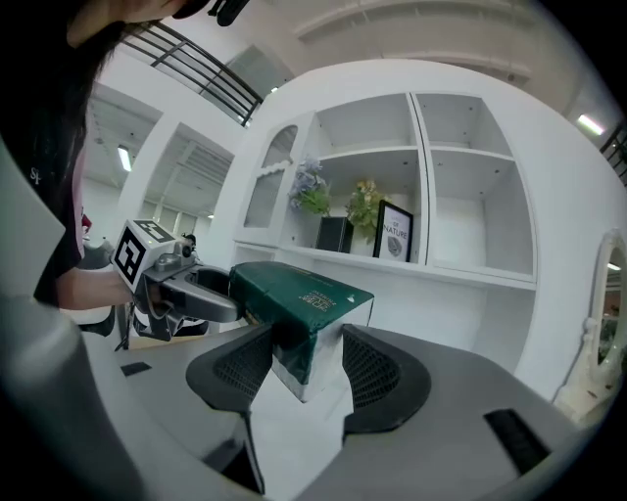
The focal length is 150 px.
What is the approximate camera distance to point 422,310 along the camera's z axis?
1.388 feet

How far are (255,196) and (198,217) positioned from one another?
646.7cm

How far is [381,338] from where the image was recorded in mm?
76

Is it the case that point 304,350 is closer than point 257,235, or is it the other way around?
point 304,350

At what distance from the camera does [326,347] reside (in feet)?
0.32

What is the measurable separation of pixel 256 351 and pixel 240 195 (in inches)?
54.33

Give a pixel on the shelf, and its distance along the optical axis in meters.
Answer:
(431, 273), 0.258 meters

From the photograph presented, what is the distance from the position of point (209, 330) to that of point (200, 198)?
431.1 cm

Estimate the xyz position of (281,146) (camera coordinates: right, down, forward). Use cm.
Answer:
(-14.1, -47.3, 59.1)

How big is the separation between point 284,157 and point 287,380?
68.4 cm

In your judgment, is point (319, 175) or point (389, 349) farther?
point (319, 175)

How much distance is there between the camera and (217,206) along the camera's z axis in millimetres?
1454

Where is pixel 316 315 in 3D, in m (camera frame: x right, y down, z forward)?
(0.003, 0.047, 0.098)

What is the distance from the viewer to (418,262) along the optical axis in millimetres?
273

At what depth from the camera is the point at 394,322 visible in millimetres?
465

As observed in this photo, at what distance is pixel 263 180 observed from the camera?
0.60m

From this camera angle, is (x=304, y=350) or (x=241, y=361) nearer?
(x=241, y=361)

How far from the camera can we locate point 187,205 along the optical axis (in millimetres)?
4469

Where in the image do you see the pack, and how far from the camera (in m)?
(299, 314), 0.099 m
